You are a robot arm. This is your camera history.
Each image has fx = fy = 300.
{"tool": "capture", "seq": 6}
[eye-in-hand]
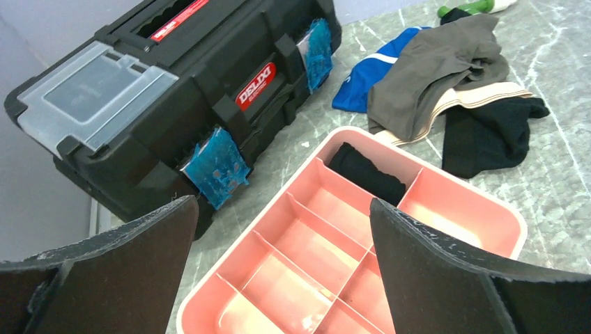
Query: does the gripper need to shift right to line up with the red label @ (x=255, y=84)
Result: no
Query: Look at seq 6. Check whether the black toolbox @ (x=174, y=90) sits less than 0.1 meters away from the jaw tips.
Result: no
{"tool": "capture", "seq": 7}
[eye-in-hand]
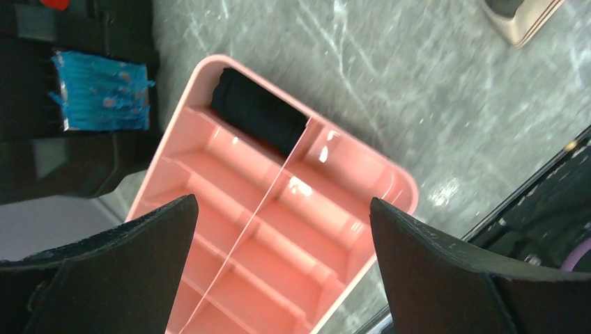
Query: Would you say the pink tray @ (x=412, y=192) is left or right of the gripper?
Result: right
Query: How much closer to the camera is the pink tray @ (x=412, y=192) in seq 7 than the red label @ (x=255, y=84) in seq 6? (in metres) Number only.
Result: 0.11
